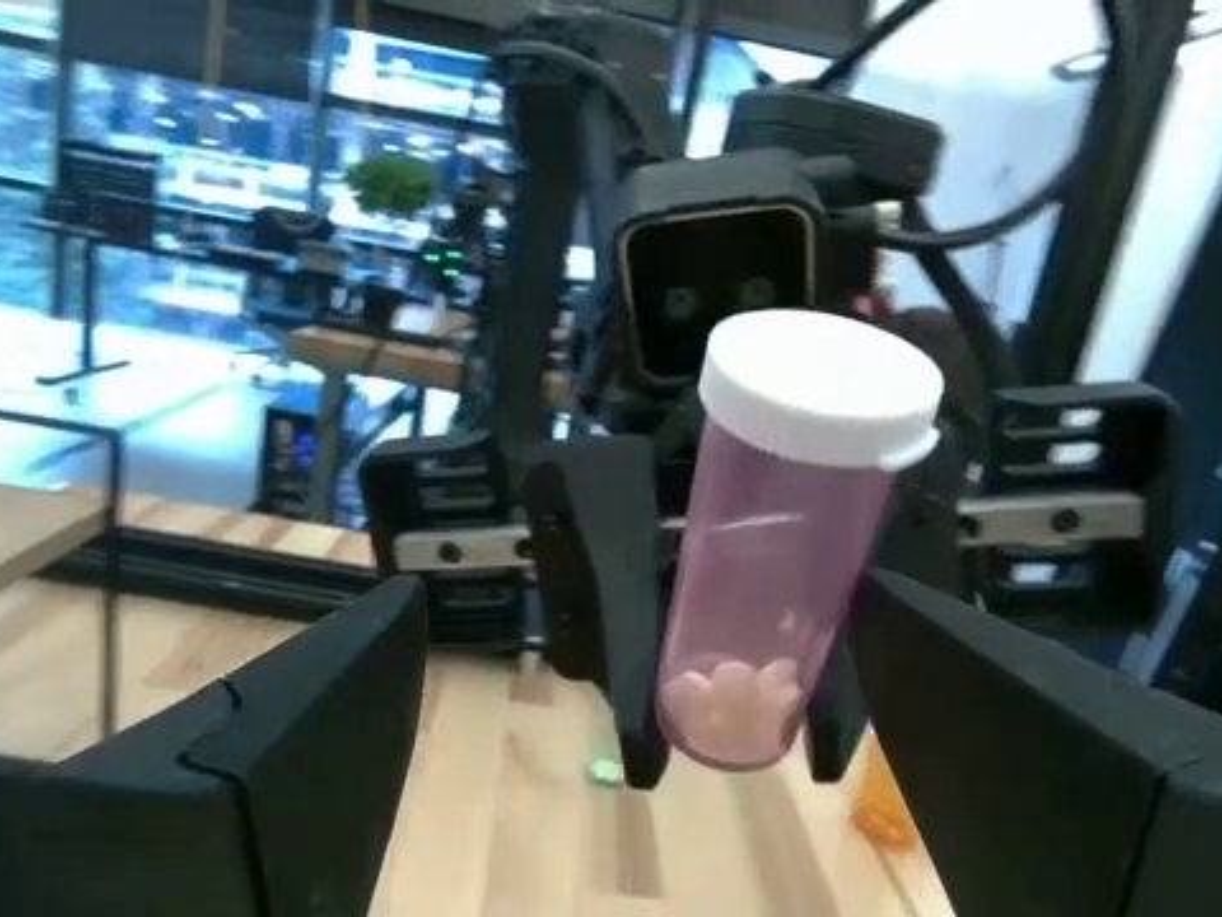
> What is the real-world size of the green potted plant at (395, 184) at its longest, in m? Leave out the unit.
0.205
